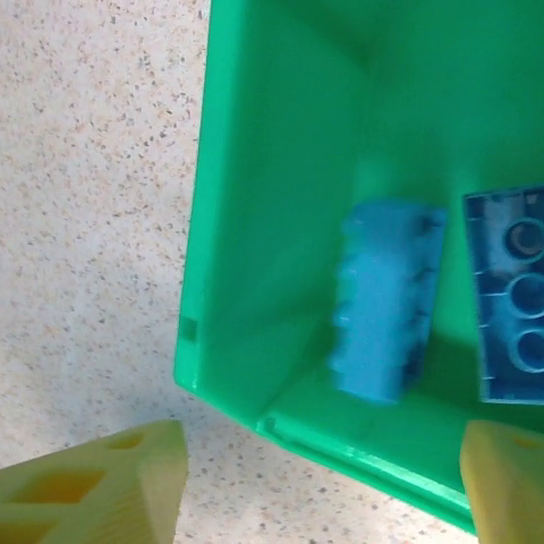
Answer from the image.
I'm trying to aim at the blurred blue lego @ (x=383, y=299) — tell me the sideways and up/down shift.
Right by 19 mm / up by 5 mm.
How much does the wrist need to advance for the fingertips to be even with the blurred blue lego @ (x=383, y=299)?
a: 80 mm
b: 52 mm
b
